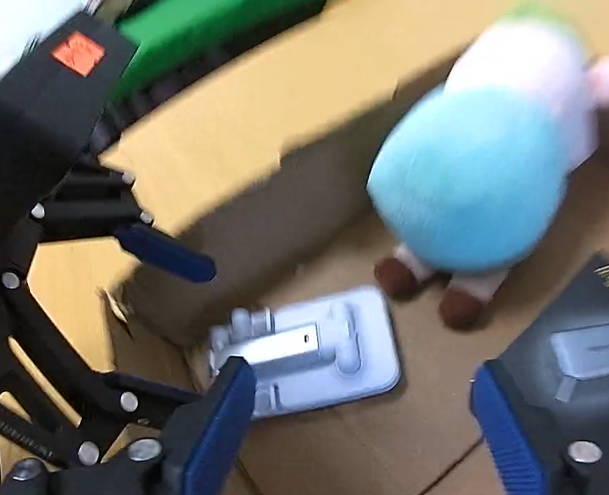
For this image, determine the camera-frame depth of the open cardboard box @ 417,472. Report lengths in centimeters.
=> Approximately 18.6 cm.
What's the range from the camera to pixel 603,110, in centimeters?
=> Approximately 23.6 cm.
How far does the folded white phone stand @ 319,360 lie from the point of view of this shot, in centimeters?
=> Approximately 22.2 cm.
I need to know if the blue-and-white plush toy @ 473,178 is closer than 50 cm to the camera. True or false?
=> True.
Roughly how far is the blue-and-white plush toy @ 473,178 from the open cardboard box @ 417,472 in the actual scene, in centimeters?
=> Approximately 14.5 cm.
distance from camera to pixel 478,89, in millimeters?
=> Approximately 193 mm.
